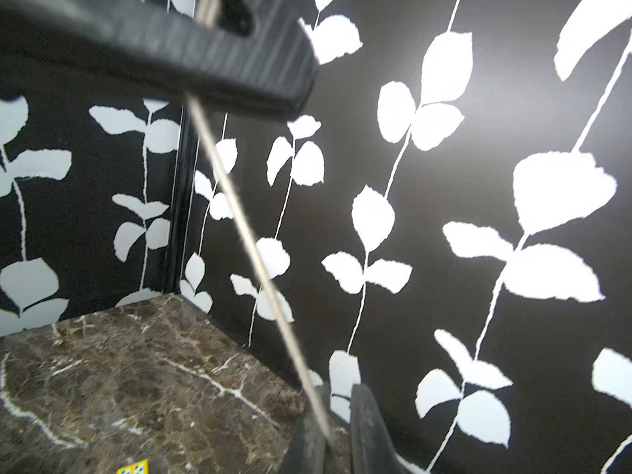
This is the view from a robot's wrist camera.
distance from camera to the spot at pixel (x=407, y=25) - 408 mm
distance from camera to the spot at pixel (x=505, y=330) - 362 mm
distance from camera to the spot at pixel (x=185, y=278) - 767 mm
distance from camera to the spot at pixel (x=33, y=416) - 392 mm
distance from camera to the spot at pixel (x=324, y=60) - 490 mm
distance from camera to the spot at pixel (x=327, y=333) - 532 mm
